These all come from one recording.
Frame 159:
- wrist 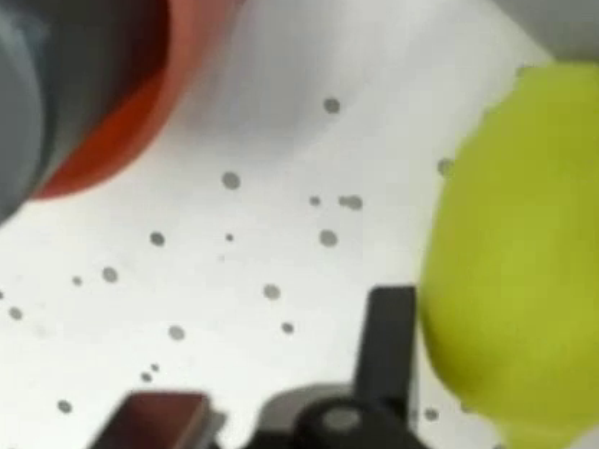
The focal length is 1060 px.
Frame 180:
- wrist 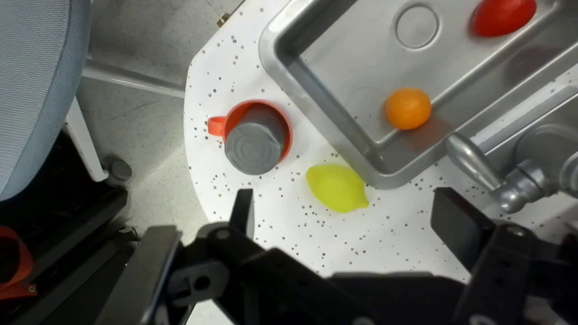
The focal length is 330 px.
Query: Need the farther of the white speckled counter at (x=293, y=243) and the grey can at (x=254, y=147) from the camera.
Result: The white speckled counter.
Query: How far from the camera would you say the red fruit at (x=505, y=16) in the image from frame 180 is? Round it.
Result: 0.27 metres.
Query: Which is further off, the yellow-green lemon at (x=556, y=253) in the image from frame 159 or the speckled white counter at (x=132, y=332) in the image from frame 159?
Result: The speckled white counter.
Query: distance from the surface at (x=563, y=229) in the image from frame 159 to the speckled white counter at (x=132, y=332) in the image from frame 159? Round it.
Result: 0.10 metres.
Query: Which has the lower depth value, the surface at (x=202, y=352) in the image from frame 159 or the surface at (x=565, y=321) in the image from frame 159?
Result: The surface at (x=565, y=321) in the image from frame 159.
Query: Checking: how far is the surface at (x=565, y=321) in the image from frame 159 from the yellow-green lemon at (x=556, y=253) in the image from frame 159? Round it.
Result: 0.01 metres.
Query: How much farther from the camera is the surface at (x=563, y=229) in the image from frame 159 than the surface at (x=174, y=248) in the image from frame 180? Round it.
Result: 0.03 metres.
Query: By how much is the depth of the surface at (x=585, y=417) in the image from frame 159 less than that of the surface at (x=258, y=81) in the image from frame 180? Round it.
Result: 0.15 metres.
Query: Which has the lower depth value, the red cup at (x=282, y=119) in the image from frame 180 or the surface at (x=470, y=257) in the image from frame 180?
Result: The surface at (x=470, y=257) in the image from frame 180.
